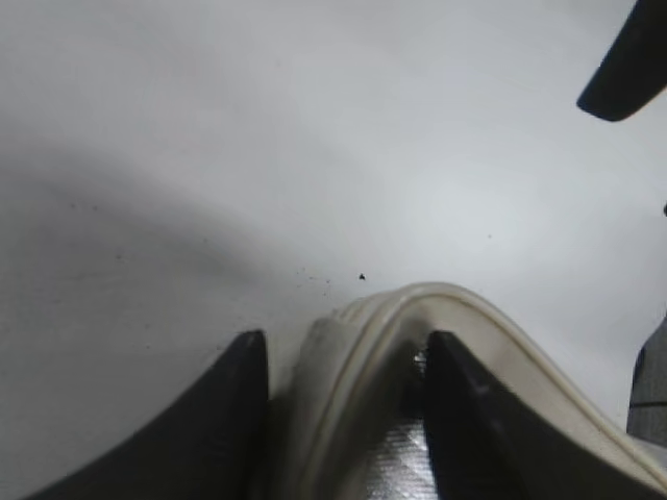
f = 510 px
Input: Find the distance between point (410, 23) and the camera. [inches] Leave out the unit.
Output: 12.7
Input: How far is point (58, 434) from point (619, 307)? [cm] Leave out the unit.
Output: 32.1
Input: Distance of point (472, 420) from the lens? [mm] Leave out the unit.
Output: 85
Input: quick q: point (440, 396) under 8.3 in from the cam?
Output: yes
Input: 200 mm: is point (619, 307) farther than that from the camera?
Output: yes
